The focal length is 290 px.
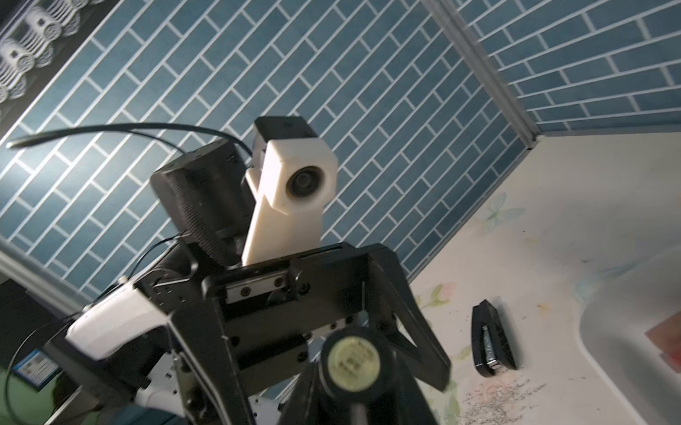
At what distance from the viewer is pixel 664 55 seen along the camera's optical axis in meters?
0.408

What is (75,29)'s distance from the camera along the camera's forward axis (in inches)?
22.17

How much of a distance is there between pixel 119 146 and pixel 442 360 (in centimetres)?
72.9

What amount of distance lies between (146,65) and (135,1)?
111 millimetres

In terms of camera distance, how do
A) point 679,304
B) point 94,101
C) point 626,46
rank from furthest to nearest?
point 94,101 > point 626,46 > point 679,304

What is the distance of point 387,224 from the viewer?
751 millimetres

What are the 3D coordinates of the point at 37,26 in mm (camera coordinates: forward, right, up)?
(544, -555, 320)

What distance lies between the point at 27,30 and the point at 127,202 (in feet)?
1.088

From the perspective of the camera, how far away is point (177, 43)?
598 mm

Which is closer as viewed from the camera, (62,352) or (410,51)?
(62,352)

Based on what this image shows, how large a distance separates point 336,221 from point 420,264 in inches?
9.95

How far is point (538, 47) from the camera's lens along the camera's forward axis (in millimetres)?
559

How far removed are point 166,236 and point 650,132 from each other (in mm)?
958

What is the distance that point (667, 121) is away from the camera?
471 mm

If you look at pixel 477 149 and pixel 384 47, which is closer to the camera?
pixel 384 47

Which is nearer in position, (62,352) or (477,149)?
(62,352)

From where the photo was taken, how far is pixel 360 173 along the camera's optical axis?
0.710m

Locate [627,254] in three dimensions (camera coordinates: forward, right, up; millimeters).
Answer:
(383, 385, -52)

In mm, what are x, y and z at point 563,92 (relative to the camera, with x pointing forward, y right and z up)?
(586, 462, 232)

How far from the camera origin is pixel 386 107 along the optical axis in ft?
2.252

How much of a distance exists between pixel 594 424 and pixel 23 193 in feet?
3.286

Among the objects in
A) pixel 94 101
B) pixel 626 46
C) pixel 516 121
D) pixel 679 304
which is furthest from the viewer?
pixel 516 121

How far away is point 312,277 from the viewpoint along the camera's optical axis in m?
0.164
